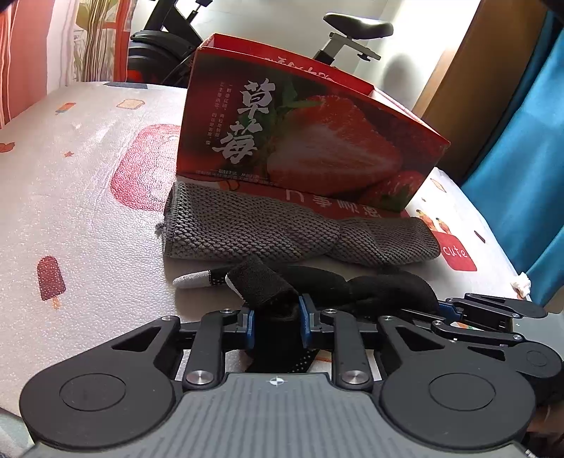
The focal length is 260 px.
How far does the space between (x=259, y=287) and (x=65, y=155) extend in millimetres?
264

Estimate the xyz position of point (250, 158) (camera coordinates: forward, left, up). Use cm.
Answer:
(25.2, 2.7, 7.9)

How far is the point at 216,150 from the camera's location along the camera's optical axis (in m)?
0.239

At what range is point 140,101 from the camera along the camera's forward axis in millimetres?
346

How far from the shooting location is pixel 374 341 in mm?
92

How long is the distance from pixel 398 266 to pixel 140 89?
1.661 feet

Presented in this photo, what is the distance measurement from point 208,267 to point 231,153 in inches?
4.70

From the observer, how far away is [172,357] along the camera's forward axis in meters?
0.080

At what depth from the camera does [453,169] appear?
2.445ft

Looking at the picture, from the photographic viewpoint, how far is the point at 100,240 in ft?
0.545

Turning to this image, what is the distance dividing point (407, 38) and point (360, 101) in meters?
0.844

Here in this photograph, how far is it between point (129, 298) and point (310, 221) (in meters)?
0.150

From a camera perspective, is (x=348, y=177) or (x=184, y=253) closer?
(x=184, y=253)

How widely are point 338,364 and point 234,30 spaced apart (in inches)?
47.81

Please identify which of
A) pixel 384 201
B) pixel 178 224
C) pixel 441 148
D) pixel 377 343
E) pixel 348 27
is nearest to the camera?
pixel 377 343

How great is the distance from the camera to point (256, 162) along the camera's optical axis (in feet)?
0.840

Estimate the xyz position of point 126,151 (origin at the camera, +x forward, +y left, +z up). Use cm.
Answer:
(24.8, 16.8, 9.6)

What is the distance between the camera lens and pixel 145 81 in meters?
0.708

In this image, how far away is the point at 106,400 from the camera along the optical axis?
0.044m

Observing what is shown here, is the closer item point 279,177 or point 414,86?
point 279,177

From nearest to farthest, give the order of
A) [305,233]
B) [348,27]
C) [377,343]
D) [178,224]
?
[377,343], [178,224], [305,233], [348,27]

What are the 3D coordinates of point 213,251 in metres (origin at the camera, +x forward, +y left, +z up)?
(0.176, 0.044, -0.009)

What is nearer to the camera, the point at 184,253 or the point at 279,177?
the point at 184,253
